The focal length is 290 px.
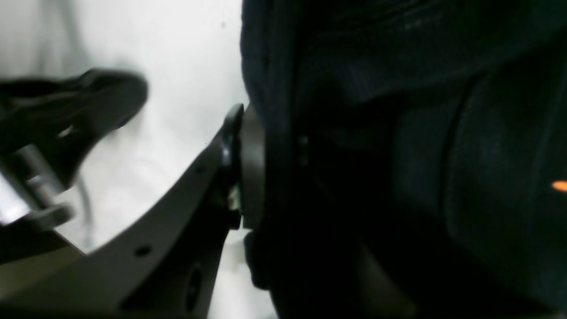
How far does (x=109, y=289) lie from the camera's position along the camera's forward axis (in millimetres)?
47

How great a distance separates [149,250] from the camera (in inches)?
2.23

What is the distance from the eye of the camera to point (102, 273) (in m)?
0.050

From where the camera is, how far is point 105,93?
0.204 m

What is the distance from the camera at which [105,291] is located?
0.151 ft

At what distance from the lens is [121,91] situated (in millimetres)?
211

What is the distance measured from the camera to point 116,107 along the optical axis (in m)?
0.211
